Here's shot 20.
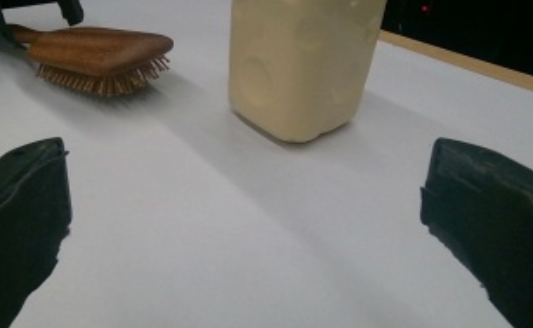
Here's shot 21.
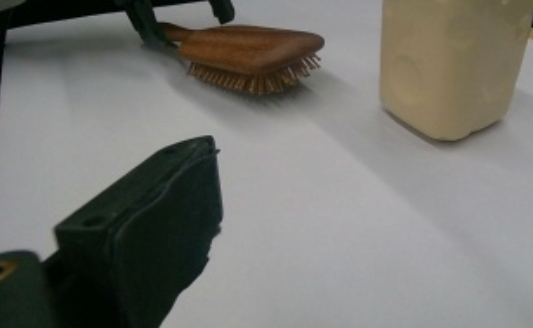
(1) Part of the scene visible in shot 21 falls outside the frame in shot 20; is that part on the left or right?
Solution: Left
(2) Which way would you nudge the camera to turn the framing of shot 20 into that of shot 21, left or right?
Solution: Left
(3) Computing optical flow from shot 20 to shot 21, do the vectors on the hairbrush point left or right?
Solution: Right
